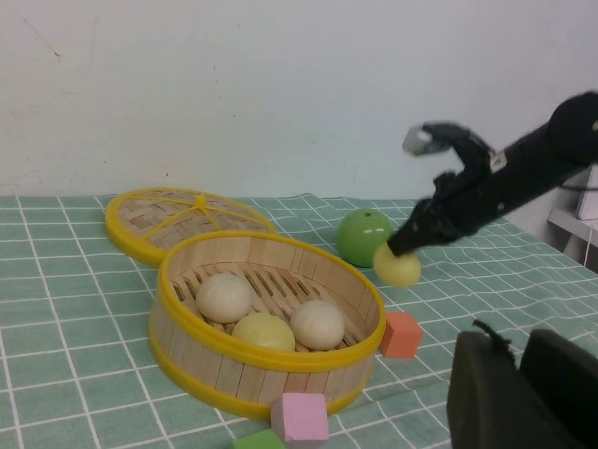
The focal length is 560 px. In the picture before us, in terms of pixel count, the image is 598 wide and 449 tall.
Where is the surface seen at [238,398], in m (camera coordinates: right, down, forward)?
(-0.049, 0.141, 0.455)

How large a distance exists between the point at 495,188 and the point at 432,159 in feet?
1.855

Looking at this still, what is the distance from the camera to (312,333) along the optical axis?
516mm

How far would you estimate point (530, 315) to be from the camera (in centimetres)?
80.8

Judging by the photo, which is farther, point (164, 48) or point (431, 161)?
point (431, 161)

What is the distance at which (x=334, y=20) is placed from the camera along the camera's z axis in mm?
843

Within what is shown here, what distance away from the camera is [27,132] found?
2.271 ft

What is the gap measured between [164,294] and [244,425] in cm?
12.7

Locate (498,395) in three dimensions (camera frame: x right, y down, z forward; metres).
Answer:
(0.032, 0.027, 0.091)

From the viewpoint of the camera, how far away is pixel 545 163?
0.512 meters

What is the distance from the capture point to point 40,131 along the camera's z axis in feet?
2.295

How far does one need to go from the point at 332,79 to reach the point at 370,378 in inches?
20.00

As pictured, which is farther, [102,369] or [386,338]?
[386,338]

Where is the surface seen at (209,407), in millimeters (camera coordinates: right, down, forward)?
(-73, 150, 457)

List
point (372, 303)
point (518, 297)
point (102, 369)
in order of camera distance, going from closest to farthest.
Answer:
point (102, 369) → point (372, 303) → point (518, 297)

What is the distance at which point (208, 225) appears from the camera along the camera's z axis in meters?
0.715

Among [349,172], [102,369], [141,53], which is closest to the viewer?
[102,369]

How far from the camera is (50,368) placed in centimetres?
44.7

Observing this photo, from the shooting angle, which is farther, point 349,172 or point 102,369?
point 349,172

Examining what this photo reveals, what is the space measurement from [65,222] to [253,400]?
0.362 metres

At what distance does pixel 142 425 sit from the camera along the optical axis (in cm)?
42.0

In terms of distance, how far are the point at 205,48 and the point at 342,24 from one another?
0.222 metres

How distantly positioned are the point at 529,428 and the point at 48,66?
709 mm
